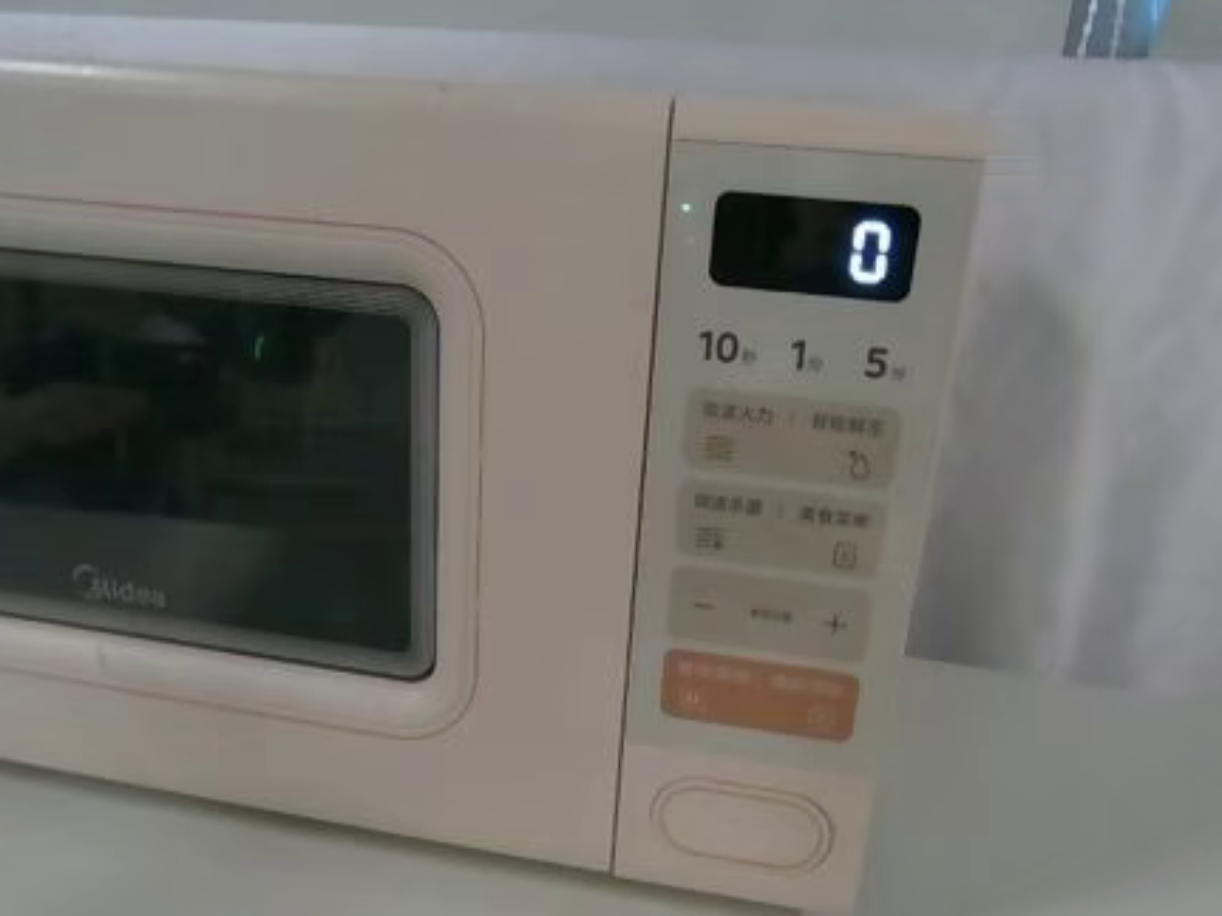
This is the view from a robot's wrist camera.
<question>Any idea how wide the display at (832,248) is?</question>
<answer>2.3 cm</answer>
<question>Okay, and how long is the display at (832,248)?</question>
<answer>5.3 cm</answer>
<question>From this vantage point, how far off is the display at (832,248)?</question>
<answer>28.8 cm</answer>
